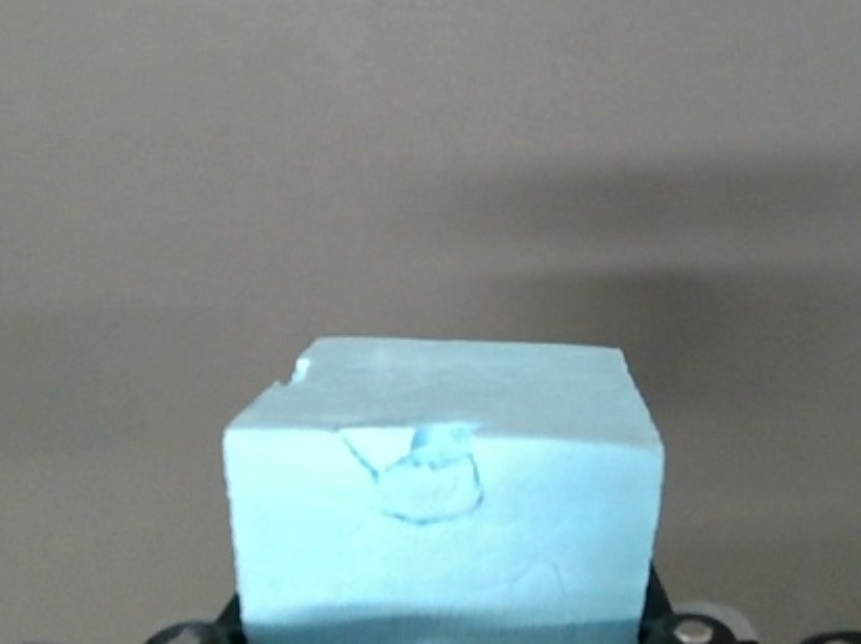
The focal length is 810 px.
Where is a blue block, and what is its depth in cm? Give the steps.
Pixel: (445, 501)
Edges: (236, 559), (649, 559)
Size in the image = 649 - 236 = 413 px
Physical size ≈ 5.9 cm
Depth = focal length * physical size / size in the image = 810 * 5.9 / 413 = 11.6 cm
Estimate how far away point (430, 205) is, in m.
0.36
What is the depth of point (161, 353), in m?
0.38
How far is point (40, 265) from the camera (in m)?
0.37
